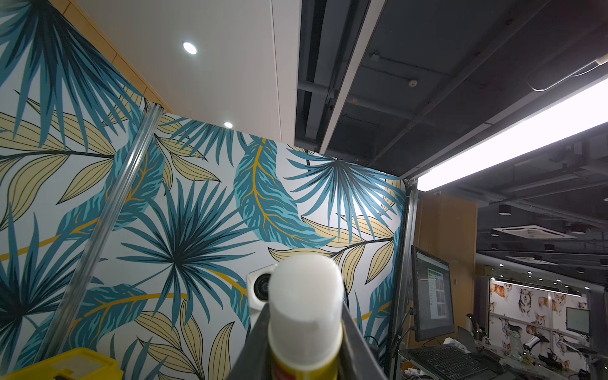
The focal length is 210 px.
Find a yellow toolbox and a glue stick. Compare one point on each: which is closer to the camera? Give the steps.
Yellow toolbox: at (79, 364), depth ~ 55.9 cm
Glue stick: at (305, 287), depth ~ 6.5 cm
Depths: 6.5 < 55.9
Closer to the camera: glue stick
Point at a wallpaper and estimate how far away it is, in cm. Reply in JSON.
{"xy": [70, 106], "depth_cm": 55.1}
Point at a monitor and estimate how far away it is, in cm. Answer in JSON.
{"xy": [433, 317], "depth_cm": 62.8}
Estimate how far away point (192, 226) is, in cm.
73.8
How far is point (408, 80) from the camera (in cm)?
301.3
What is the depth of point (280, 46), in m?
1.841
